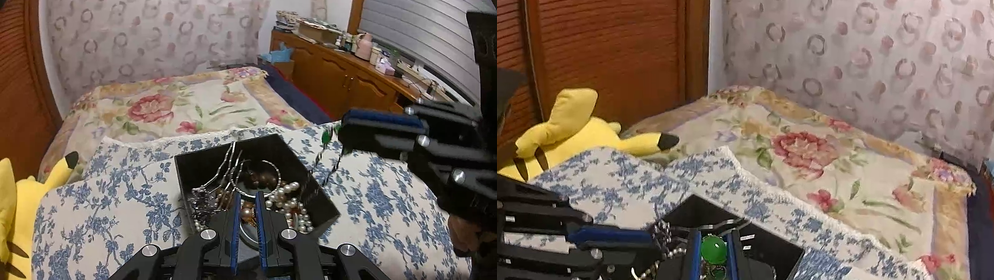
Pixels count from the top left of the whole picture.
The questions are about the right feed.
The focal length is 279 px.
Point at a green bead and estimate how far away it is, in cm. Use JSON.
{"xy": [714, 250], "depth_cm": 11.6}
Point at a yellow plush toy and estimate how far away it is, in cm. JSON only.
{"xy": [580, 132], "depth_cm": 64.9}
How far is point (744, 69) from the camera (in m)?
2.157
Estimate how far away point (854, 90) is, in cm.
172.2
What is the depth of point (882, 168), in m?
0.940
